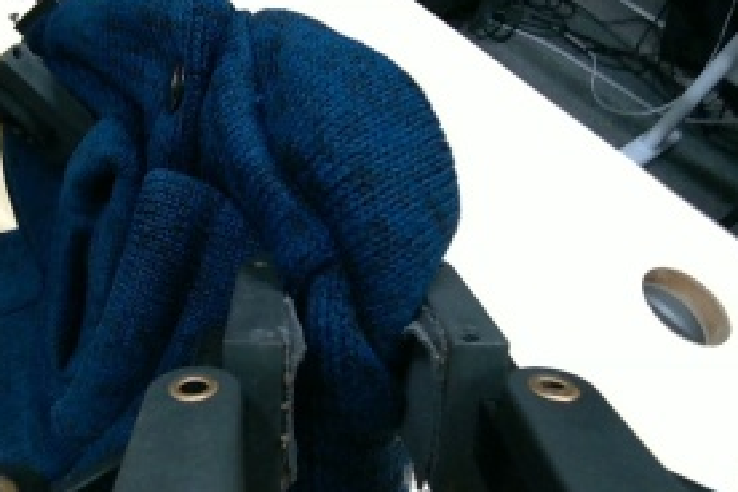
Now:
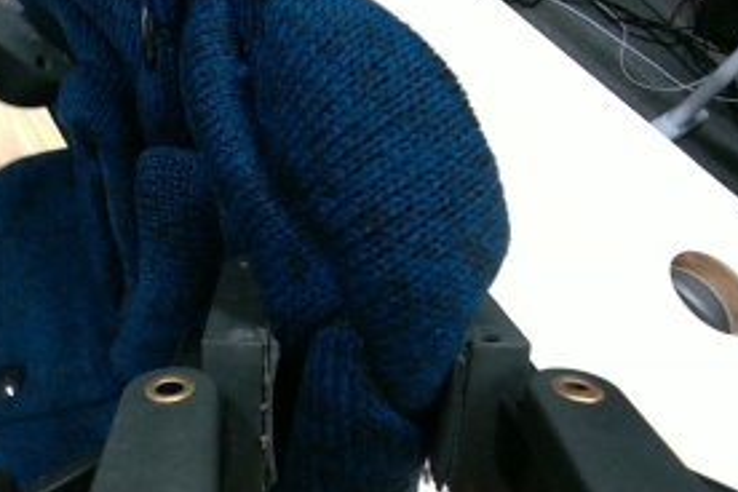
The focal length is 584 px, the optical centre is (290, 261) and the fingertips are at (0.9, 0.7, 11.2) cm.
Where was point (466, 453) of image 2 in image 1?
[447, 451]
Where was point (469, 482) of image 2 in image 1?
[449, 480]
